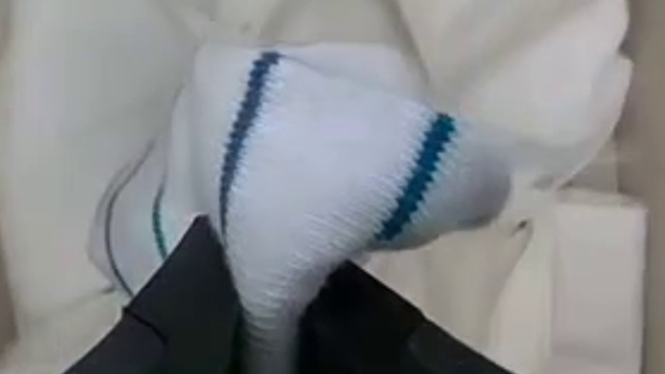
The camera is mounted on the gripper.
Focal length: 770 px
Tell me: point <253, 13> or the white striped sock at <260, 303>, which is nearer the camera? the white striped sock at <260, 303>
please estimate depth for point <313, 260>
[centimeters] approx. 8 cm
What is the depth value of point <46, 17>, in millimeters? approx. 159 mm
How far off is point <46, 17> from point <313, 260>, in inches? approx. 4 in
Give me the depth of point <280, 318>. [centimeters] approx. 8 cm
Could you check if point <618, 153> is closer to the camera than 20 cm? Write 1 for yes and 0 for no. 0
